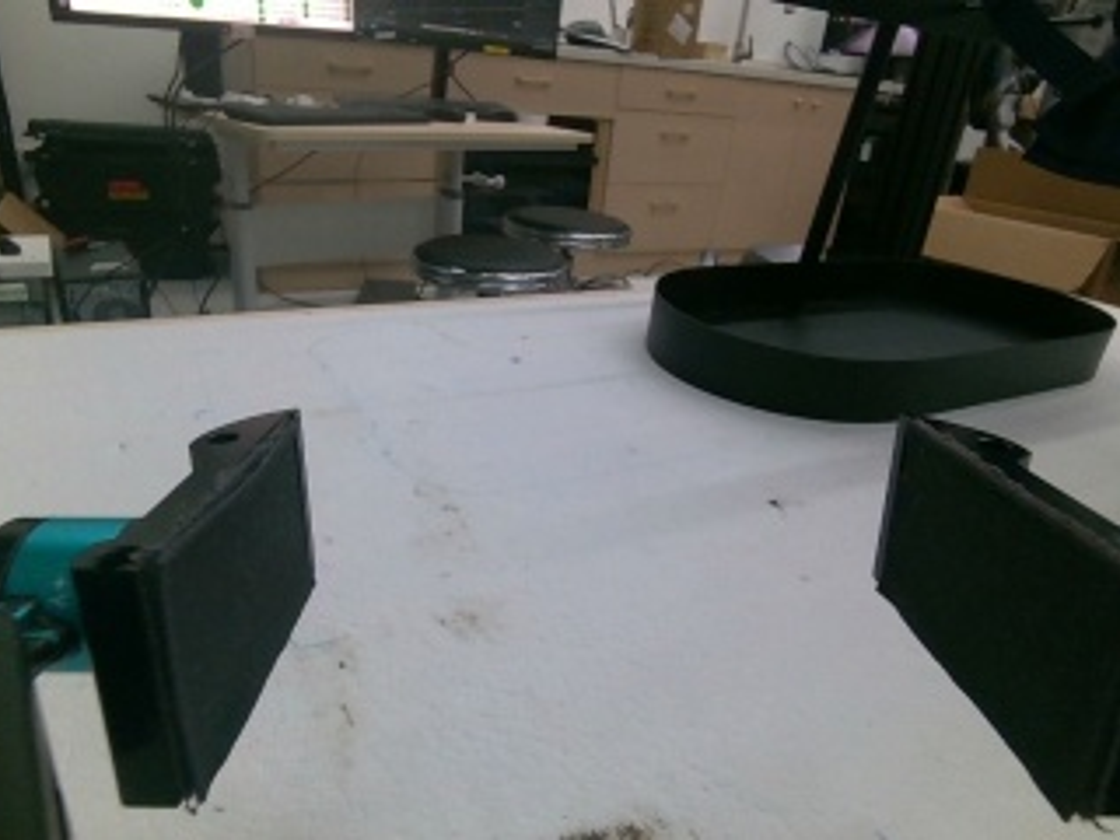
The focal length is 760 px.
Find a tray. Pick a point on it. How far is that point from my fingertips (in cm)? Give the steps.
Where the fingertips would meet: at (586, 470), depth ~ 11.4 cm
Tray: at (729, 337), depth ~ 35.8 cm
Ahead = object depth - fingertip depth = 35.8 - 11.4 = 24.4 cm
Right of the fingertips ~ 8.8 cm
Down from the fingertips ~ -4.7 cm
Distance = sqrt(ahead**2 + right**2 + down**2) = sqrt(24.4**2 + 8.8**2 + (-4.7)**2) = 26.4 cm
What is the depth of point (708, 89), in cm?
256.2
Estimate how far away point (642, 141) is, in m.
2.523
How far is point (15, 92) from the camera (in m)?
2.444
